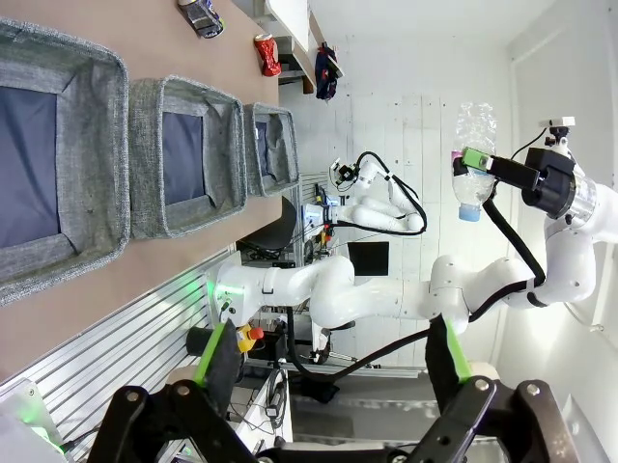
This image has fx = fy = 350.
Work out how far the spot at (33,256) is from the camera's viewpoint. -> 0.9 ft.
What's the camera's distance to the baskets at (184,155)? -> About 1.9 ft from the camera.
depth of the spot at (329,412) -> Around 11.1 ft.
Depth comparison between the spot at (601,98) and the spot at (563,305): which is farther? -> The spot at (563,305) is farther.
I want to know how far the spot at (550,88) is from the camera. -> Maybe 7.3 ft.
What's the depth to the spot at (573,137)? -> Approximately 6.5 ft.
